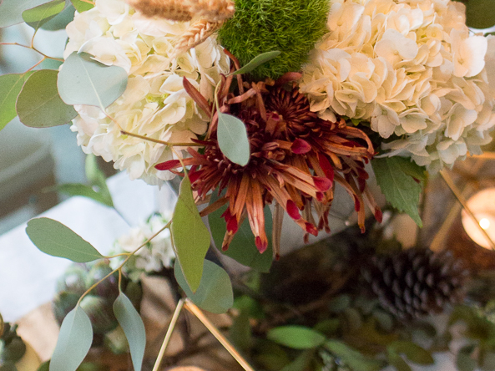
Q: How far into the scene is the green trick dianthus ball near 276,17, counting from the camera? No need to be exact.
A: Around 67 centimetres.
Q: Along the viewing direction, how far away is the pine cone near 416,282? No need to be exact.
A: 86 centimetres or so.
